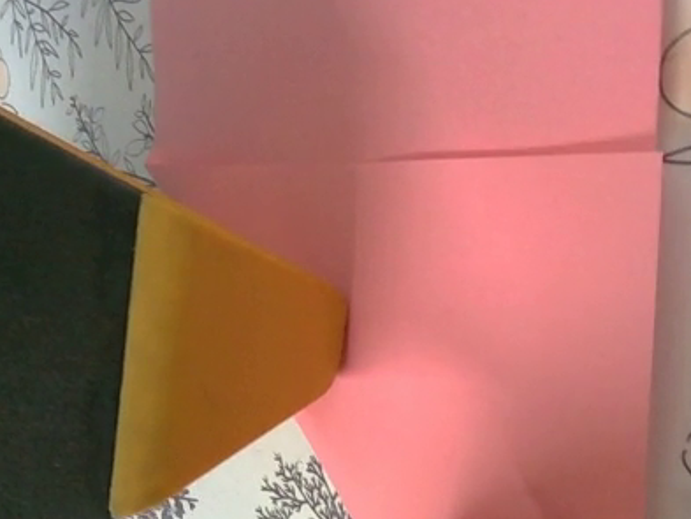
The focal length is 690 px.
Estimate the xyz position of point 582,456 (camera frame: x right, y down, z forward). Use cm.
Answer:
(2.9, 2.4, 8.0)

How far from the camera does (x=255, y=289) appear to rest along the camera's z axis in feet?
0.281

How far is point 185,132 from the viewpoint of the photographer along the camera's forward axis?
134 mm

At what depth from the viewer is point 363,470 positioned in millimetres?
105

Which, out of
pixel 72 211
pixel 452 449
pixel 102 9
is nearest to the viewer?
pixel 72 211

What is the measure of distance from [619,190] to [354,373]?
48mm

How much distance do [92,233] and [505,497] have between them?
5.8 cm

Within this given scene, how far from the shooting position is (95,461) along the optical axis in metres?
0.075

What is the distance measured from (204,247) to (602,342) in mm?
46

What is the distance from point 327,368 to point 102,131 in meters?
0.083

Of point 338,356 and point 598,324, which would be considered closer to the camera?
point 598,324

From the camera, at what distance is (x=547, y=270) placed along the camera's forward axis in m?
0.083

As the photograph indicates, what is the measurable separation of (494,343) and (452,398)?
0.034 ft

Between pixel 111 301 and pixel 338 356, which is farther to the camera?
pixel 338 356

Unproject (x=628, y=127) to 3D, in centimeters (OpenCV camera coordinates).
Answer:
(3.2, -1.5, 7.6)

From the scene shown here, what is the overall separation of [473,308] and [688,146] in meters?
0.033

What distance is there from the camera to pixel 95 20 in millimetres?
155

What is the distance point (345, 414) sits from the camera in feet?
0.350

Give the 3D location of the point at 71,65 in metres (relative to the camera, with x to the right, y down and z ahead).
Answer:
(-0.059, -0.042, 0.162)

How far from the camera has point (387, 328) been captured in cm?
10.0

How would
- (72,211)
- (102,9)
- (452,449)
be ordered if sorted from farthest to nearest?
(102,9) > (452,449) > (72,211)

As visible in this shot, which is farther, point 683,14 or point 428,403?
point 428,403

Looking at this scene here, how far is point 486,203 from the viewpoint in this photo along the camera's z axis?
8.9 cm
